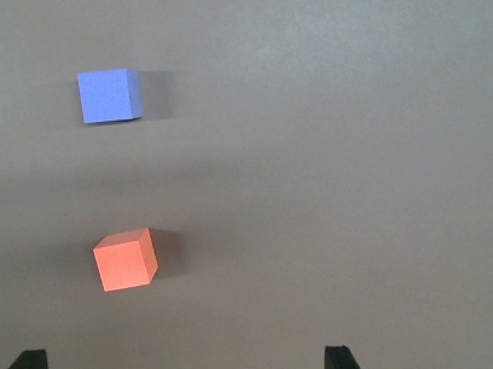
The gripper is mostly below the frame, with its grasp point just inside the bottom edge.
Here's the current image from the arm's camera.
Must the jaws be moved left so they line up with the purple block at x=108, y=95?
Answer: yes
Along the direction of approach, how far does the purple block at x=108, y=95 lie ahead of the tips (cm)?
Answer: 41.3 cm
